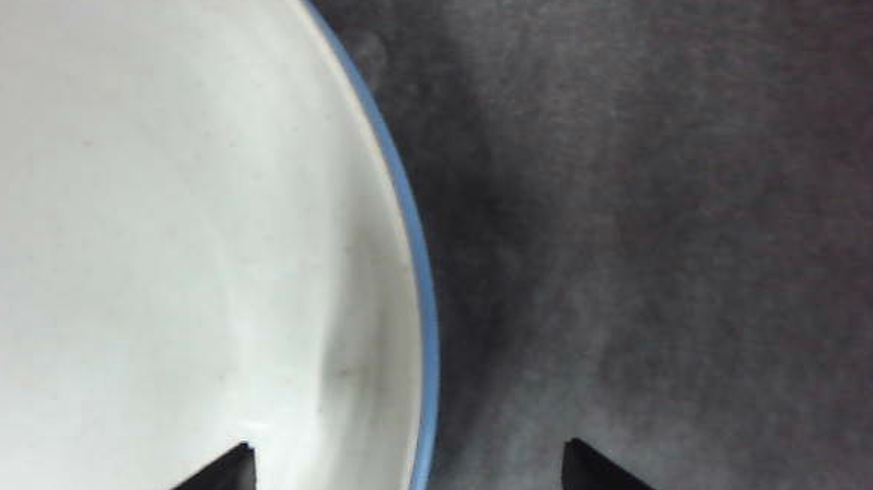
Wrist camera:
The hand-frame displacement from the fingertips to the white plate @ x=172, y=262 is 5.4 centimetres left, 2.5 centimetres up and 4.2 centimetres forward.
